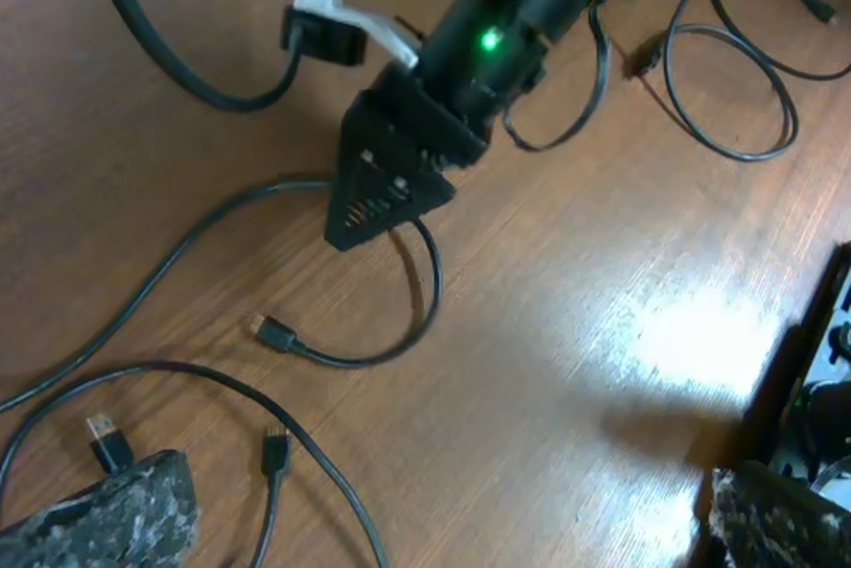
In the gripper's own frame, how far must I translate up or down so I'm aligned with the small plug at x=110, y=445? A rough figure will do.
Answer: Move 13 centimetres down.
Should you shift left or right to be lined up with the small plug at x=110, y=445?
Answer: From what I can see, left.
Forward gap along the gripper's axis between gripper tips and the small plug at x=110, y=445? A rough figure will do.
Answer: Something like 16 centimetres.
